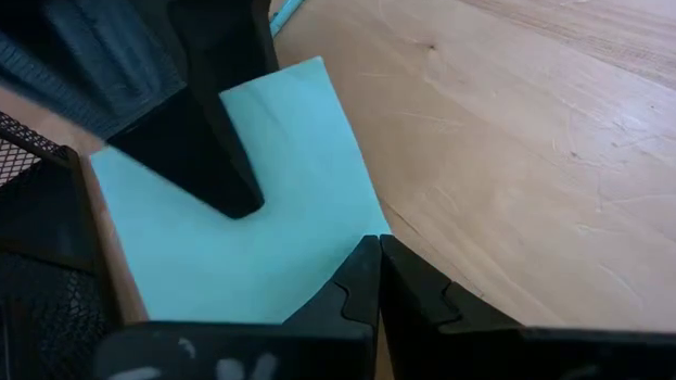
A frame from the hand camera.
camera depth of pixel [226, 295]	0.111 m
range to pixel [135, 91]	0.081 m
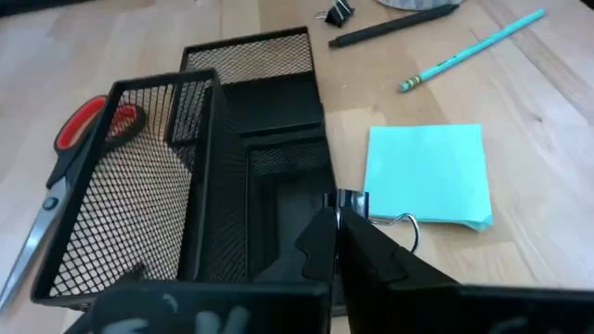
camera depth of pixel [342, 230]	0.087 m
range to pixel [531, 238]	0.178 m
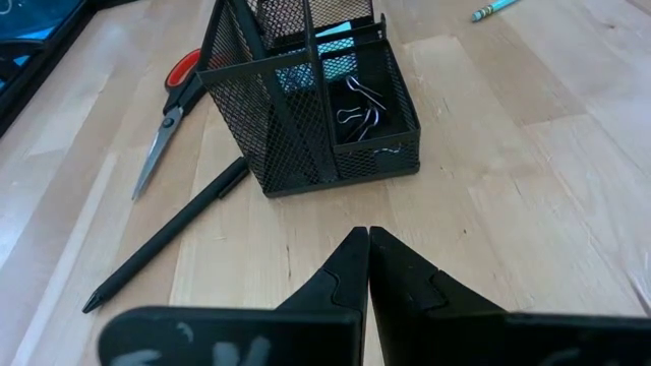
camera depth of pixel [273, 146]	0.193 m
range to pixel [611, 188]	0.180 m
